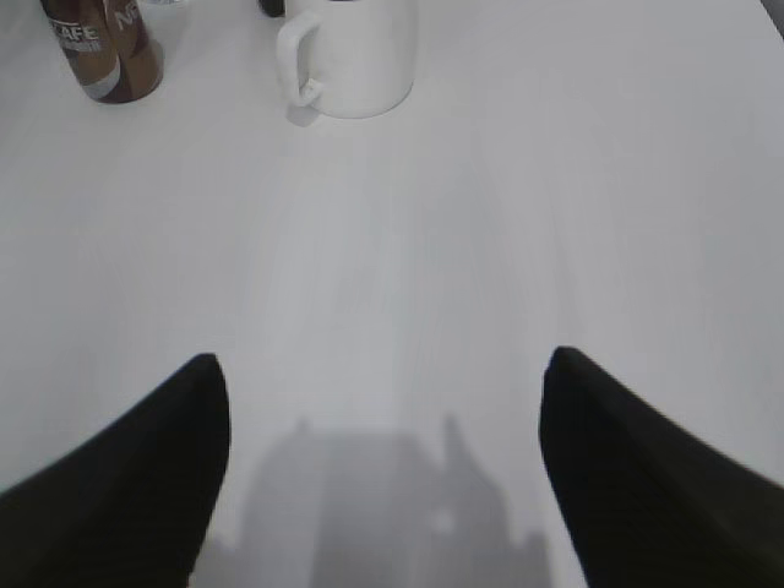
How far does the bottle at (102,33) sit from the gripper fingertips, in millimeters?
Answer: I'd put it at 368 mm.
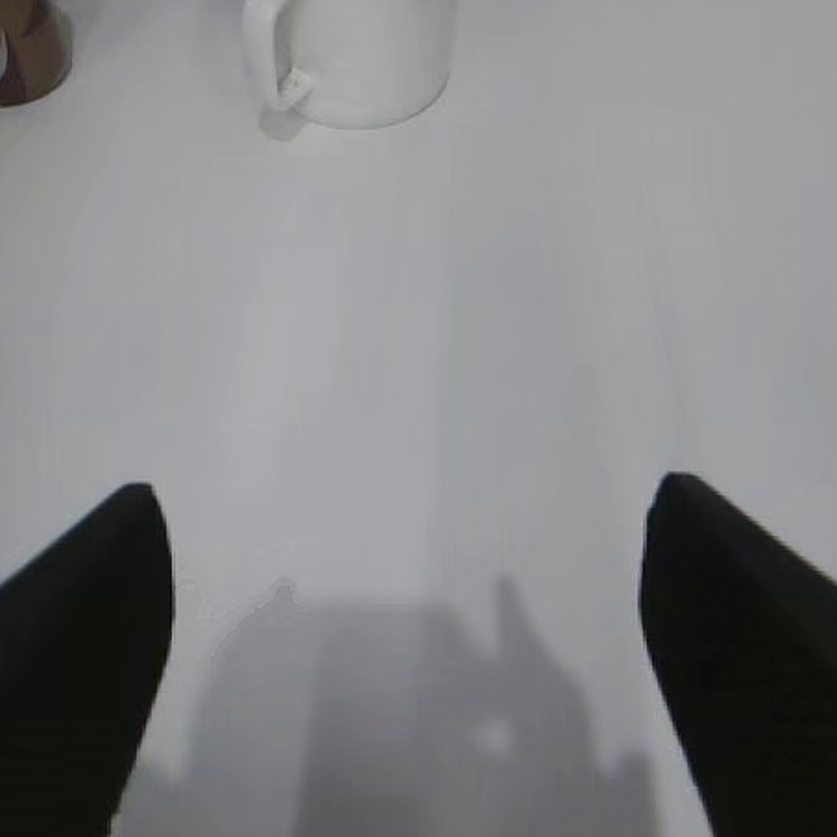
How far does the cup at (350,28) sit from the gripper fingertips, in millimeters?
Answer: I'd put it at 306 mm.
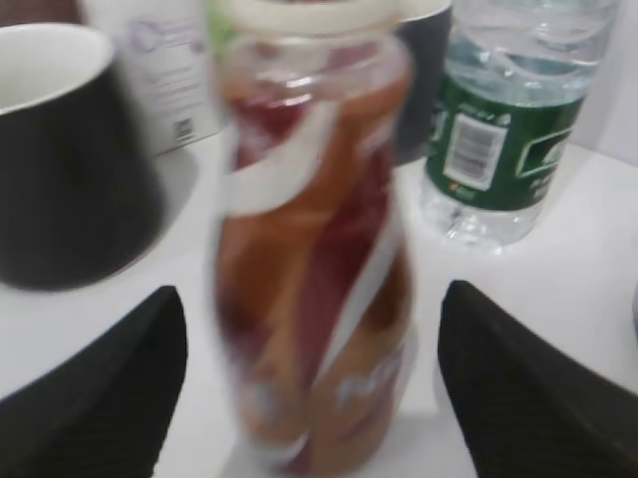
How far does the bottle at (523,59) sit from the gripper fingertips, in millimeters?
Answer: I'd put it at 125 mm.
